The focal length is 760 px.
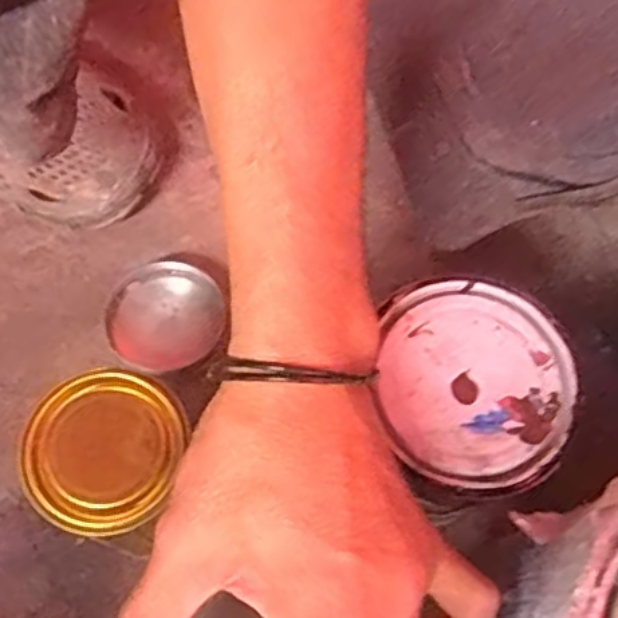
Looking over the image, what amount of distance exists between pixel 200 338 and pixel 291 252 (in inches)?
8.73

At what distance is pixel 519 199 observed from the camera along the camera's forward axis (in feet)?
1.22

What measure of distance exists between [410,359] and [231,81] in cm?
14.5

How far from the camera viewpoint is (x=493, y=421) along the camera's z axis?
0.33 m

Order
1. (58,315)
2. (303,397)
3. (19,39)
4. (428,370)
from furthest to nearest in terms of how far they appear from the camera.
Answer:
(58,315) → (428,370) → (19,39) → (303,397)

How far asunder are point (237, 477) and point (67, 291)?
28.0 cm

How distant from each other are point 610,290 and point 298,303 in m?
0.32

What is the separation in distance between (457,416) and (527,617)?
0.09 meters

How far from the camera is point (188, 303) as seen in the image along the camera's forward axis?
48.0 cm

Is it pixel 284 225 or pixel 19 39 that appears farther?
pixel 19 39

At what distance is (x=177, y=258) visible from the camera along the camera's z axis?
48.9 cm

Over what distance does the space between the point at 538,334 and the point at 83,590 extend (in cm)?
28.2

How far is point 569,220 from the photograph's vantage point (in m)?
0.53

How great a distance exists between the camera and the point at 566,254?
51.5 cm

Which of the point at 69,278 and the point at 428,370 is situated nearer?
the point at 428,370

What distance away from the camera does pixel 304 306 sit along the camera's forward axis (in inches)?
10.20

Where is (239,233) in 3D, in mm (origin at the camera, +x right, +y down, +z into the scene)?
(-25, -26, 272)

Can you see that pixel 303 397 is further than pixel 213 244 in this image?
No

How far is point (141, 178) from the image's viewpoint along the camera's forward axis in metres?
0.49

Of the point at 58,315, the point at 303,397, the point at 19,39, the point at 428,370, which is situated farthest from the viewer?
the point at 58,315

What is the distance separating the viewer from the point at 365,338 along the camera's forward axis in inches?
11.01

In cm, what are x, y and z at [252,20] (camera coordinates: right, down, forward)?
(-1.9, -9.6, 26.0)

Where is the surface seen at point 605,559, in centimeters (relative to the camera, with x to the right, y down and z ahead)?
(9.3, 7.9, 23.4)
